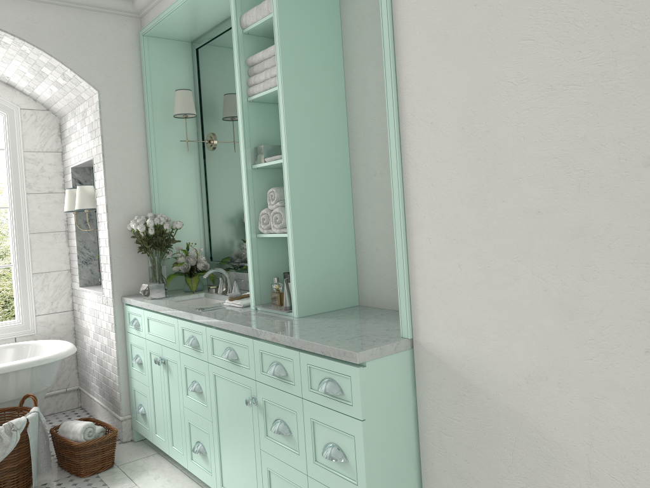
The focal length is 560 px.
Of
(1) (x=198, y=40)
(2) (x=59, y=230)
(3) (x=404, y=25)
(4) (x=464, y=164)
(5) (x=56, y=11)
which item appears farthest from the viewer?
(2) (x=59, y=230)

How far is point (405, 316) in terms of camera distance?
2.39 m

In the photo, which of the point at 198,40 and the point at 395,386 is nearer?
the point at 395,386

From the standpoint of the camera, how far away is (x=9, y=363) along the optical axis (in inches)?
160

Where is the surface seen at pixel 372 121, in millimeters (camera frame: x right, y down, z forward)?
(262, -549, 3113)

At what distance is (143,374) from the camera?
13.6 feet

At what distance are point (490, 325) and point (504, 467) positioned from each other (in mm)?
522

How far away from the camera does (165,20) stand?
4222 millimetres

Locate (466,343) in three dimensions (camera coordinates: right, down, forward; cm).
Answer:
(54, 47, 217)

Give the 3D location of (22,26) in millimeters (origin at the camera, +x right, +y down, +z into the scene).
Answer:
(-2176, -1394, 4046)

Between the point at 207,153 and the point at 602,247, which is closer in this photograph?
the point at 602,247

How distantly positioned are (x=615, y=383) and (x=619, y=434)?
0.16m

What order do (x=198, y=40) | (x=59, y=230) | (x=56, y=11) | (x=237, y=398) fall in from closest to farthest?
(x=237, y=398), (x=56, y=11), (x=198, y=40), (x=59, y=230)

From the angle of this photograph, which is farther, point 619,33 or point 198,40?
point 198,40

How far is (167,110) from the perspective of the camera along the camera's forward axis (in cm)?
464

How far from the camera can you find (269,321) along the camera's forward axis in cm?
297

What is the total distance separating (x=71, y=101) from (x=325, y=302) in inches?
122

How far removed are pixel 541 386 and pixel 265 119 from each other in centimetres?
223

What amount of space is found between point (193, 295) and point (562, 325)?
9.98 feet

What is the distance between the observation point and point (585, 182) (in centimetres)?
176

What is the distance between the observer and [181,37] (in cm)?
465

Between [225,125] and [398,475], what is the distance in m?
2.97

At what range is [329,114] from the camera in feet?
10.5
